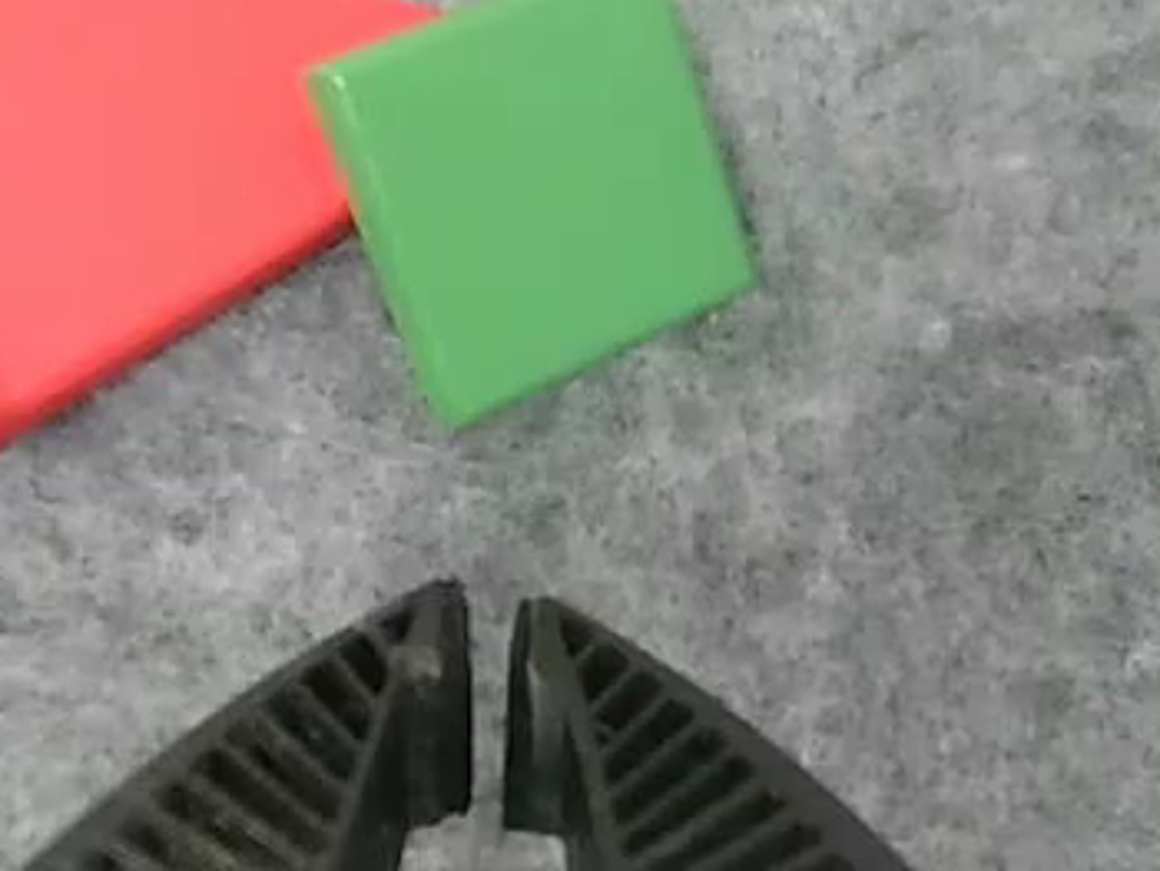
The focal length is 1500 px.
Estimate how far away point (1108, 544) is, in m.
0.16
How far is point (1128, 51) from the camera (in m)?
0.17
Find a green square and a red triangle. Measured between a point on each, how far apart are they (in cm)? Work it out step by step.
Green square: at (535, 180), depth ≈ 13.5 cm
Red triangle: at (67, 163), depth ≈ 13.6 cm
Gap across the image ≈ 4.2 cm
Depth gap = 13.6 - 13.5 = 0.1 cm
Total distance = sqrt(gap across the image^2 + depth gap^2) = sqrt(4.2^2 + 0.1^2) = 4.2 cm
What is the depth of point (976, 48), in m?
0.17
